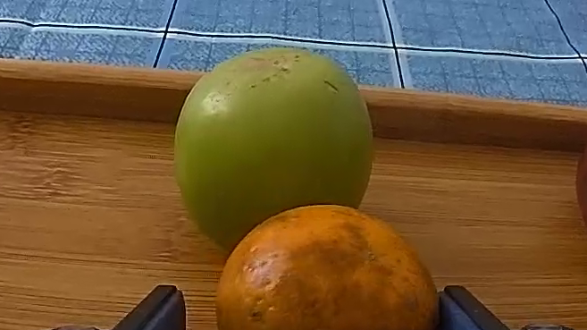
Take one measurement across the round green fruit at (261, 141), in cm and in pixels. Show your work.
True span ≈ 5.8 cm
Edges: (175, 170), (367, 108)
Span in pixels = √((367 − 175)² + (170 − 108)²) = 202 px
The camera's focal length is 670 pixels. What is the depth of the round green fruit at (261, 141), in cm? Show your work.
Depth = focal length × true span ÷ span in pixels = 670 × 5.8 ÷ 202 = 19.2 cm
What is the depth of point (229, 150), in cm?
17.9
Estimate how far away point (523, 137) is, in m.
0.264
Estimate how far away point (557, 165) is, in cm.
26.0
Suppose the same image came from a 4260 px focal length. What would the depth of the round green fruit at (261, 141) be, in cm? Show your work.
Depth = focal length × true span ÷ span in pixels = 4260 × 5.8 ÷ 202 = 122.3 cm
